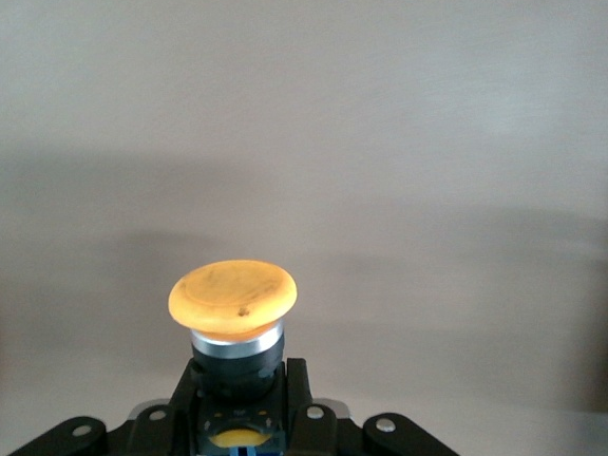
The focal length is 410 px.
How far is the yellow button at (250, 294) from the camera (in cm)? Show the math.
Actual size ≈ 4.0 cm
Opposite edges: (169, 309), (295, 286)
Apparent size = √((295 - 169)² + (309 - 286)²) = 128 px
Distance from the camera = focal length × actual size / apparent size = 410 × 4.0 / 128 = 12.8 cm
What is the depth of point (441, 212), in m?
0.213
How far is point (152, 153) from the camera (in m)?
0.205
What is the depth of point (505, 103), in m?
0.201
